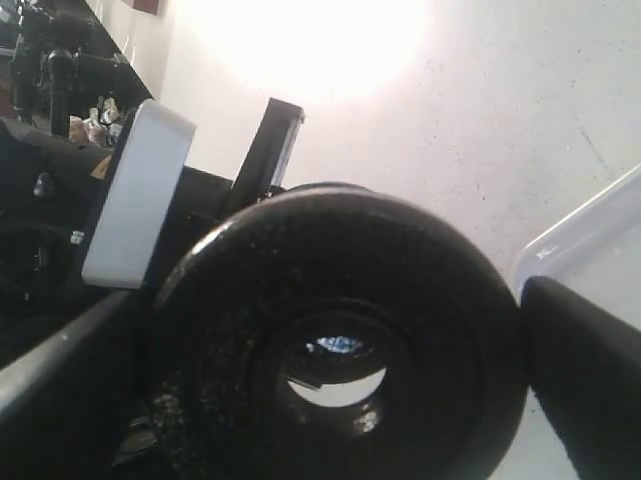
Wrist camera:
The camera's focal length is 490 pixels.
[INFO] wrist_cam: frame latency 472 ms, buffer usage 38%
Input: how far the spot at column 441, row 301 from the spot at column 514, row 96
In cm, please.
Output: 27.9
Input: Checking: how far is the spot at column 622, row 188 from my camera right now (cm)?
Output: 27.0
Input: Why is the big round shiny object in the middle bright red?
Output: It isn't red; it's black.
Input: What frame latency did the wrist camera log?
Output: 472 ms
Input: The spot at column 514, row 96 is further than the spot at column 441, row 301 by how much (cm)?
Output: 23.8
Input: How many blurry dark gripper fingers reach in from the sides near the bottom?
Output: Two
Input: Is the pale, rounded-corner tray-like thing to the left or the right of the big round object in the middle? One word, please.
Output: Right
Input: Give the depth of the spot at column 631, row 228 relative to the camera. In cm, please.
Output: 26.4
